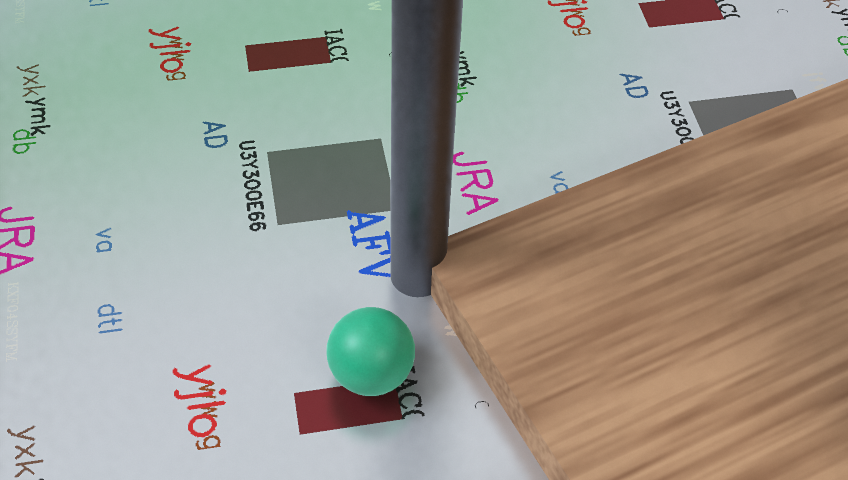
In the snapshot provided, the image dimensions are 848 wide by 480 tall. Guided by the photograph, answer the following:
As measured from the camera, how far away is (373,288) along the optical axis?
0.445 m

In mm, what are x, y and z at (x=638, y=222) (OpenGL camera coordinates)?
(78, 6, -446)

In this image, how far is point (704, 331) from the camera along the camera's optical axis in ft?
1.369

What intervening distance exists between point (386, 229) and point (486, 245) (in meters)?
0.044

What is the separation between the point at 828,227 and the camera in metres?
0.447

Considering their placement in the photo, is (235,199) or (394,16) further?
(235,199)

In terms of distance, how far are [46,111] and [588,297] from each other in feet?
0.761

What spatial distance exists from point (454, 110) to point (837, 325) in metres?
0.155

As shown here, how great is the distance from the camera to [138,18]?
532 mm

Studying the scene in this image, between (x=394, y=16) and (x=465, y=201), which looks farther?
(x=465, y=201)

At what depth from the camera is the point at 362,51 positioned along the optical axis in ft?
1.713

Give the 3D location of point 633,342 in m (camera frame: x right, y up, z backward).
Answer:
(0.070, -0.034, -0.414)

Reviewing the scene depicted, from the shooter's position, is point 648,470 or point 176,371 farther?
point 176,371

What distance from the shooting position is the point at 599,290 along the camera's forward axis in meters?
0.427

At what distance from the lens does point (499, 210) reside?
0.469 meters

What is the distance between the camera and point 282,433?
407 millimetres

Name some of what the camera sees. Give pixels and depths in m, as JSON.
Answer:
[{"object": "ball", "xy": [370, 351], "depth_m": 0.396}]

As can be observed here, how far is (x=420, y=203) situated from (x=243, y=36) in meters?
0.164
